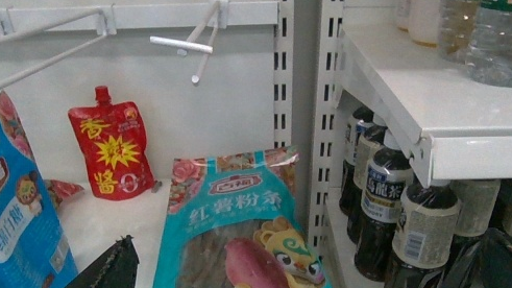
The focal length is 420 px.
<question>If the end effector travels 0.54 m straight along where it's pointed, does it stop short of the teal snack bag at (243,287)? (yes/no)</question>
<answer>no</answer>
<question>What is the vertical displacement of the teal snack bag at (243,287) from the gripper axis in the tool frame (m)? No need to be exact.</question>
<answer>down by 0.26 m</answer>
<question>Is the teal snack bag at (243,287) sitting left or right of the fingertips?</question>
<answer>left</answer>
